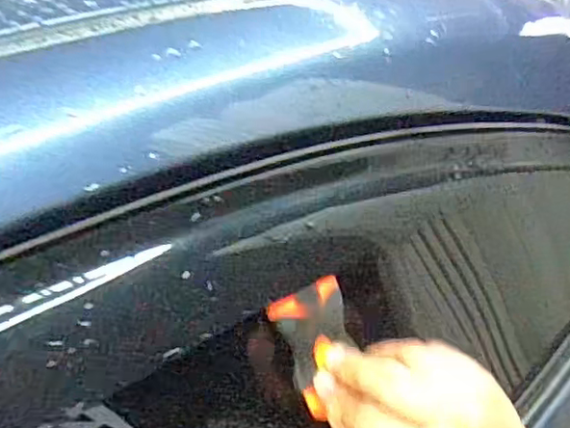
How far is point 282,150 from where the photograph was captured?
37.2 centimetres

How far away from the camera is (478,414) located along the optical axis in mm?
308

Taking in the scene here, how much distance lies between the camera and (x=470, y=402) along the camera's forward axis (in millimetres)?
311

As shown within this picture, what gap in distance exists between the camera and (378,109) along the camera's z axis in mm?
392

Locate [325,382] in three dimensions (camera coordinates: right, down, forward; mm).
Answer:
(26, 99, 350)

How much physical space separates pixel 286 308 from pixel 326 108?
0.409 ft

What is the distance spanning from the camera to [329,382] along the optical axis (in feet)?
1.14

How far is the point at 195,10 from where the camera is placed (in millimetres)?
382

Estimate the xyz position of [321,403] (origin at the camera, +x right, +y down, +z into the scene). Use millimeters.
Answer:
(23, 111, 350)

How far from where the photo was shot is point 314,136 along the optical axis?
0.38 m

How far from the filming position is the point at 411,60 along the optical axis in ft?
1.34

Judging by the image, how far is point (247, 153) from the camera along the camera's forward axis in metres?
0.36

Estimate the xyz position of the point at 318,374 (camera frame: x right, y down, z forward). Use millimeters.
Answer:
(21, 95, 353)
